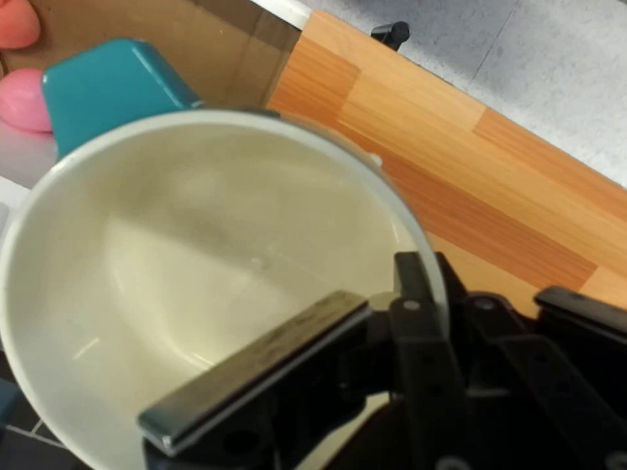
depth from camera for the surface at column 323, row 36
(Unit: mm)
Close to 240mm.
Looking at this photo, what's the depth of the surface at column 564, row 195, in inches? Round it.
10in, roughly.
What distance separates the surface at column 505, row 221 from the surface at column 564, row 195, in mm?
Straight line: 35mm.
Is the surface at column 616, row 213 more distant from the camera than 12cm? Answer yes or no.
Yes
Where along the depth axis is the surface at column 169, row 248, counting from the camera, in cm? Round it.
Around 19cm.
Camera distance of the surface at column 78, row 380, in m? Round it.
Around 0.17m.
